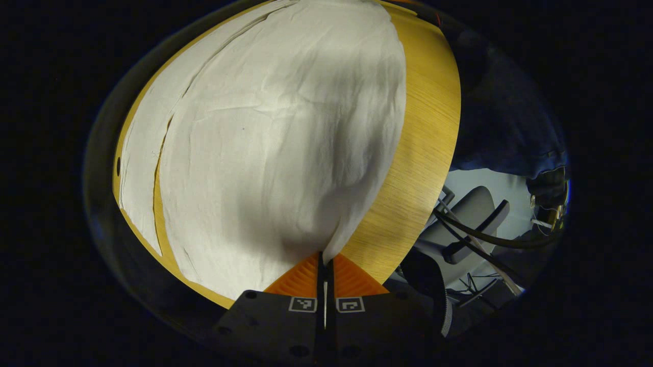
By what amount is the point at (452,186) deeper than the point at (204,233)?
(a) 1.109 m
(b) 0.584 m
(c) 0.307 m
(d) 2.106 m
(b)
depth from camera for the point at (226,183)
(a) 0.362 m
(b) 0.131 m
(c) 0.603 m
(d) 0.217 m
(b)
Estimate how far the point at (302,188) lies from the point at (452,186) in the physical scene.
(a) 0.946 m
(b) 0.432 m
(a)
